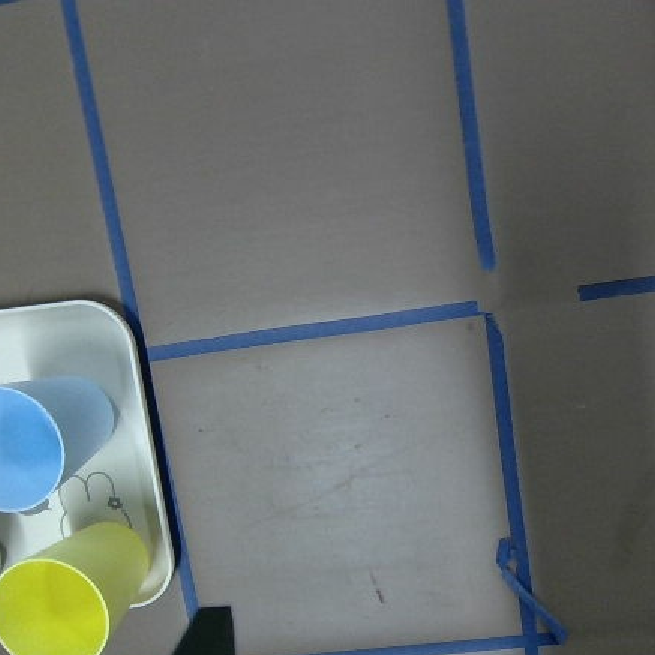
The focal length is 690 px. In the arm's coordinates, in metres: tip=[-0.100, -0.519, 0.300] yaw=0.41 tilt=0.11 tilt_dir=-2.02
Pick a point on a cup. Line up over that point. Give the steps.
Cup: at (18, 438)
Where the gripper would land: (455, 366)
Gap right in the image ≈ -0.286 m
Gap up in the image ≈ -0.044 m
Image right, in the arm's axes = (cos(yaw), sin(yaw)) = (cos(0.41), sin(0.41)) = (0.917, 0.399)
Image up, in the arm's axes = (-sin(yaw), cos(yaw)) = (-0.399, 0.917)
Move = gap right × image right + gap up × image up = -0.286 × (0.917, 0.399) + (-0.044) × (-0.399, 0.917) = (-0.245, -0.154) m
Goal = tip + move = (-0.100, -0.519) + (-0.245, -0.154) = (-0.345, -0.673) m
Length of the move = √((-0.245)² + (-0.154)²) = 0.289 m
Lined up to begin with (within 0.02 m)? 0.289 ≥ 0.02, so no
